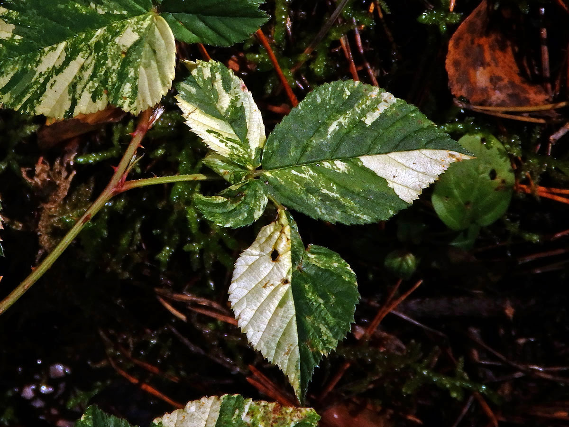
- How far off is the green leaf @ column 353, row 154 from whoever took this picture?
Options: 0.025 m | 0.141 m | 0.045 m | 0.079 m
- 0.141 m
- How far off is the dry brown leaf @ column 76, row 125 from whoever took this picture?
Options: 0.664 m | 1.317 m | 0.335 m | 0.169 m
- 0.169 m
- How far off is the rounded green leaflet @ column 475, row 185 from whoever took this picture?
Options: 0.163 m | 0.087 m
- 0.163 m
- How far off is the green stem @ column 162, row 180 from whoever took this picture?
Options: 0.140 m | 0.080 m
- 0.140 m
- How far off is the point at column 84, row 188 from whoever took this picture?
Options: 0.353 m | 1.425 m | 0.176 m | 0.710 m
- 0.176 m
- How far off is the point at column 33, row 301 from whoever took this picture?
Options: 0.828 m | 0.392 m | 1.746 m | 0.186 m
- 0.186 m
